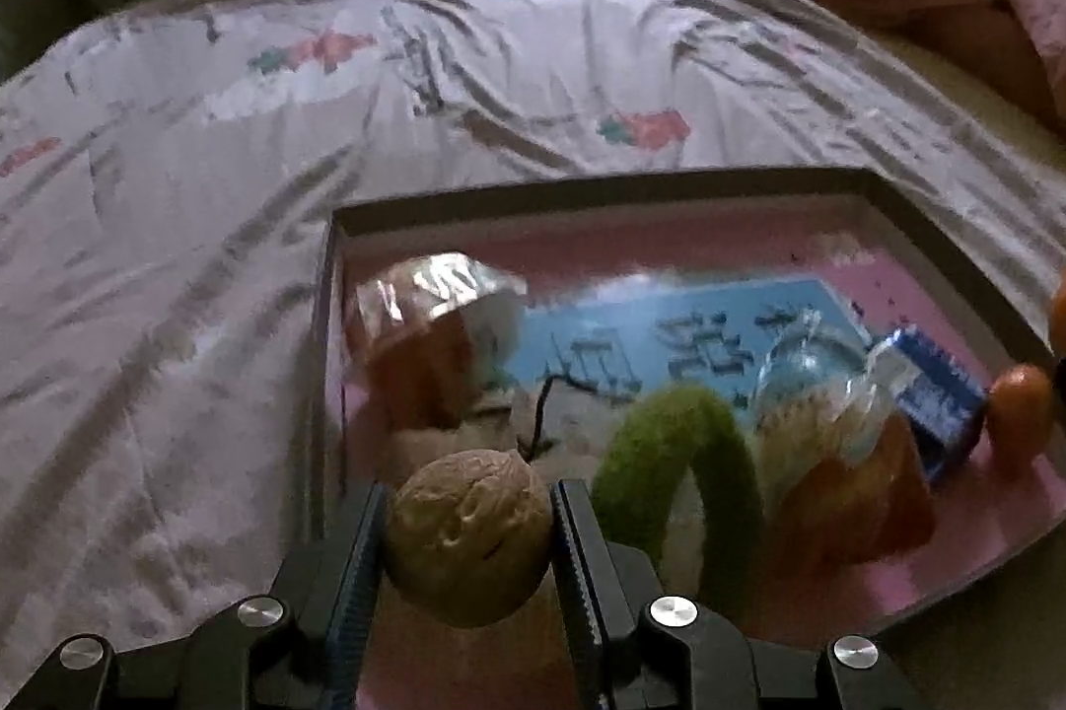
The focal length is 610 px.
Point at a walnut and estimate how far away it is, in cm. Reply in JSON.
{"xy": [466, 536], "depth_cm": 10.0}
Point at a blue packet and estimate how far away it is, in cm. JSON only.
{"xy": [932, 389], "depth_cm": 17.5}
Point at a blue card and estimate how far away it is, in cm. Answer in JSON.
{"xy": [672, 334], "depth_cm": 23.9}
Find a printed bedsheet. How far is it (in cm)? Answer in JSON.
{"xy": [90, 305], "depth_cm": 26.3}
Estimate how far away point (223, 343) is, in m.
0.245
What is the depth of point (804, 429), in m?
0.147
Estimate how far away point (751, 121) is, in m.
0.385
